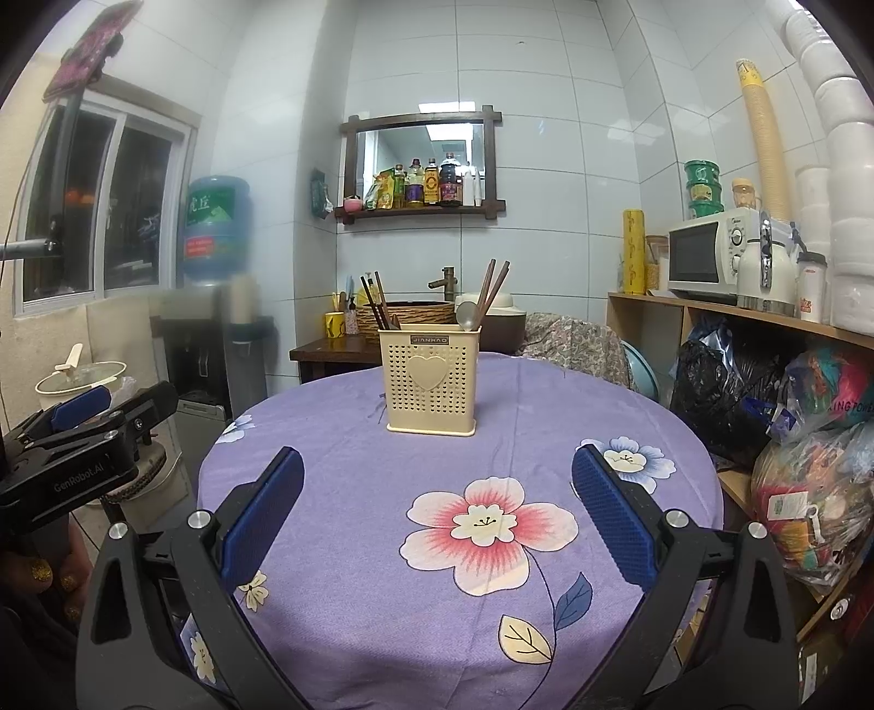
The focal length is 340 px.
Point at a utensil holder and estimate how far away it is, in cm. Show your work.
Location: (430, 383)
Opposite edges: (384, 377), (475, 381)
Size in pixels = √((475 − 384)² + (381 − 377)²) = 91 px
True size ≈ 13.0 cm
Depth = focal length × true size / size in pixels = 340 × 13.0 / 91 = 48.6 cm
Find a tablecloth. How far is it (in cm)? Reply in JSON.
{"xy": [350, 465], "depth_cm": 39.5}
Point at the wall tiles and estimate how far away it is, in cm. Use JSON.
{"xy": [547, 137], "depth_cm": 128.5}
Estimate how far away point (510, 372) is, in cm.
77.2
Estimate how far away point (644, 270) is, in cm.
115.8
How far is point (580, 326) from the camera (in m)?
1.00
